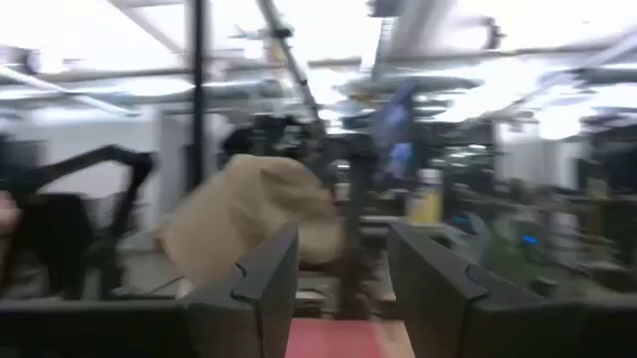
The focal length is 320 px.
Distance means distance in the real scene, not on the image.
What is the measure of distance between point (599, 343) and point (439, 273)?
3.6 centimetres

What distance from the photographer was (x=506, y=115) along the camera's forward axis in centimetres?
445.6

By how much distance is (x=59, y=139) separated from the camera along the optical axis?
4304mm

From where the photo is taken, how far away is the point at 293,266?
0.289 feet

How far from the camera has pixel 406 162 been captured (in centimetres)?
114.6

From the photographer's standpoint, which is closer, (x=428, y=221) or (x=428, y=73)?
(x=428, y=221)

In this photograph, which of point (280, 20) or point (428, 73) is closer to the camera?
point (280, 20)

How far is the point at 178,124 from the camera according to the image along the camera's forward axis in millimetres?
4529

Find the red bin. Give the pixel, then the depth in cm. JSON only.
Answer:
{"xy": [342, 337], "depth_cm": 58.4}

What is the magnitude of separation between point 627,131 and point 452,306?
218.75 inches

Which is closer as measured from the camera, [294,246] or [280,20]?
[294,246]

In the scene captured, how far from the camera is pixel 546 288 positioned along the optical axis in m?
2.592

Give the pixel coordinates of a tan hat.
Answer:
[249, 215]

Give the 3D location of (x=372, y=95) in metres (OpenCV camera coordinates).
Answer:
(0.798, -1.197, 4.531)

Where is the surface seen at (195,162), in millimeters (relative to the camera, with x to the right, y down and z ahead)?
(-304, -47, 814)

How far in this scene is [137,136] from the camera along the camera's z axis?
4454 millimetres

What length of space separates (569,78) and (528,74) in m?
0.502

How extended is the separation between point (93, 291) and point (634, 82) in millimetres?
5761

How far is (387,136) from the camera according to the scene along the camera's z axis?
1.332 m
